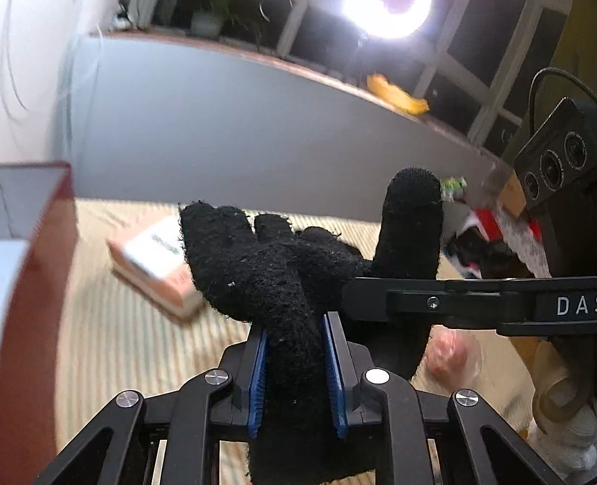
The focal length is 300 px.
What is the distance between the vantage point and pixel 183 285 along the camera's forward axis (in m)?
0.245

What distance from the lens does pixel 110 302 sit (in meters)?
0.245

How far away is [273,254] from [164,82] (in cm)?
61.2

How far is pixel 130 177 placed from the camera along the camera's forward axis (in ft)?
2.159

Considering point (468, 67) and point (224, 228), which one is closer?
point (224, 228)

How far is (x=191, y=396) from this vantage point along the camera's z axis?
0.068 m

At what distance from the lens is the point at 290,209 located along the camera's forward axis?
0.894m

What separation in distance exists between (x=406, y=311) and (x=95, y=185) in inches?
31.35

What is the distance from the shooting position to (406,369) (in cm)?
13.9

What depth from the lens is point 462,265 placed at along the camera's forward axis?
3.430 feet

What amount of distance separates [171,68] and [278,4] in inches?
34.89

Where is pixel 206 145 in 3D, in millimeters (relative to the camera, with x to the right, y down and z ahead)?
(-228, -241, 679)

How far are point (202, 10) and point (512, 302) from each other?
1352mm

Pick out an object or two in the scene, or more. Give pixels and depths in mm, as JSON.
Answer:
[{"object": "orange-and-white tissue pack", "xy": [158, 268], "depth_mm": 246}]

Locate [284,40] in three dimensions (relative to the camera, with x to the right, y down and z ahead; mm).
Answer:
(-66, -956, 1167)

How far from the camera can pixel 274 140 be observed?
2.398ft

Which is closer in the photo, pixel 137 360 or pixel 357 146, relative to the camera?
pixel 137 360

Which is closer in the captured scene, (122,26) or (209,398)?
(209,398)
